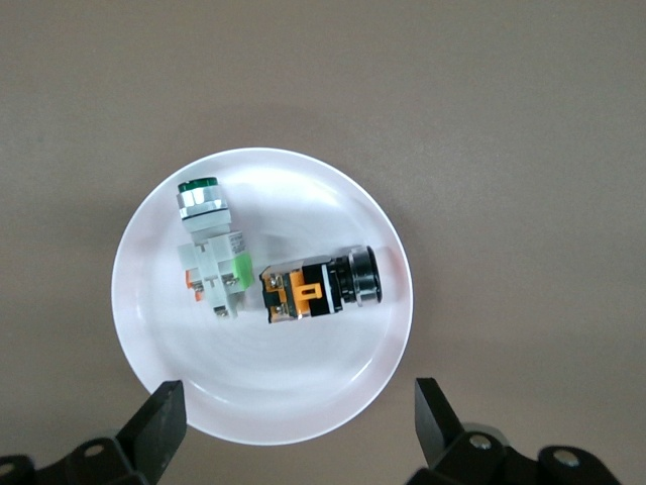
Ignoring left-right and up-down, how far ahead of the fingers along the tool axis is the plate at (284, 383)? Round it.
0.09 m
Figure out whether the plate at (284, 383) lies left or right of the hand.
Left
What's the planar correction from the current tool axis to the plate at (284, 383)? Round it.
0.02 m left / 0.04 m down
